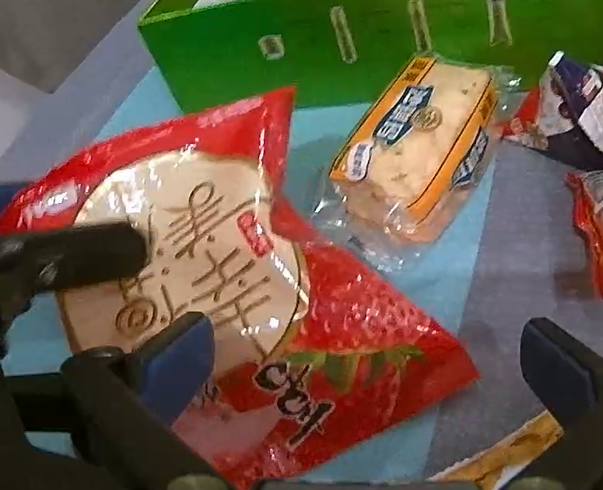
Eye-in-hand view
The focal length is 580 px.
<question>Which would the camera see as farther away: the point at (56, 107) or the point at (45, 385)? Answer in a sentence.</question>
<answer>The more distant is the point at (56, 107).</answer>
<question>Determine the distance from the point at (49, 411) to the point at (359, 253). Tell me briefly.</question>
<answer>Looks like 155mm.</answer>
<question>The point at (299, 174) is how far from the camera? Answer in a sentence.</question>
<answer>I'd estimate 268mm.</answer>
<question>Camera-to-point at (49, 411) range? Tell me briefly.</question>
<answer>Maybe 85mm.</answer>
